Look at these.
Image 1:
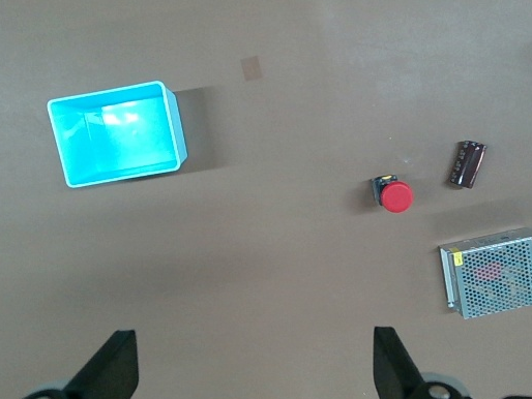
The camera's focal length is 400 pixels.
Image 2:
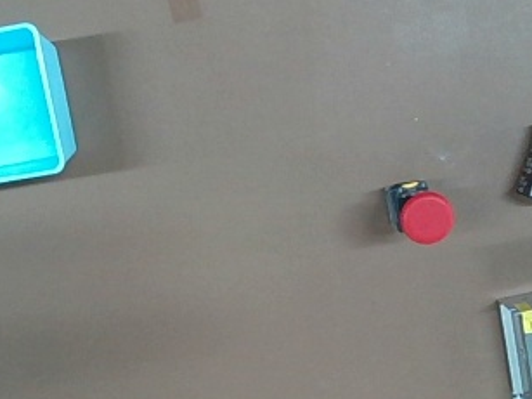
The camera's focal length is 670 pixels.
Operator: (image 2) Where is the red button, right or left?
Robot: Right.
